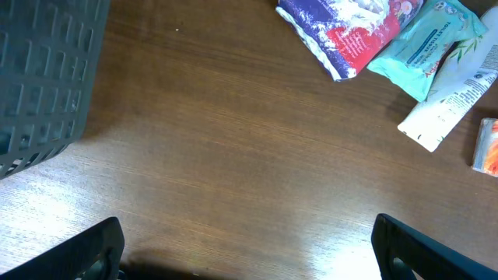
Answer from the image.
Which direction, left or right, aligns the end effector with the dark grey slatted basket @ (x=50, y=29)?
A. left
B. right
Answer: A
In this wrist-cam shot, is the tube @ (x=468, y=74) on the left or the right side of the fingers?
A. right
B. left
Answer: A
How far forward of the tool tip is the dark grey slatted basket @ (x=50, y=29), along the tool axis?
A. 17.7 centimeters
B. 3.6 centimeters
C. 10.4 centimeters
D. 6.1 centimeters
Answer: A
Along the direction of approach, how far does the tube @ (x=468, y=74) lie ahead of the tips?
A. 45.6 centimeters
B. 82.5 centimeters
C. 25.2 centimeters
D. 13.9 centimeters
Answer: C
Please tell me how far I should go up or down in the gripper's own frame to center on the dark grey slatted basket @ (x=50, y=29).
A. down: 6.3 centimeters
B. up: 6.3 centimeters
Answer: B
